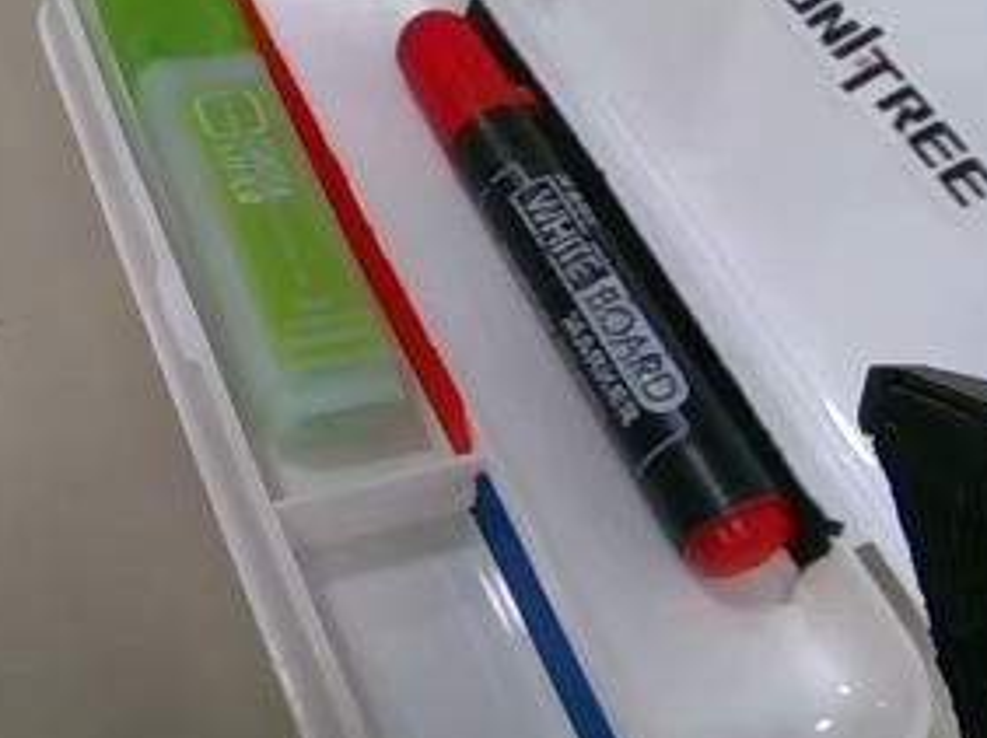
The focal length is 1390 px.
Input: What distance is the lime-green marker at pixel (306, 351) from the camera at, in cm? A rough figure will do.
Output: 22 cm.
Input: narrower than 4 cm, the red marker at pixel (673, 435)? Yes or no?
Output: Yes.
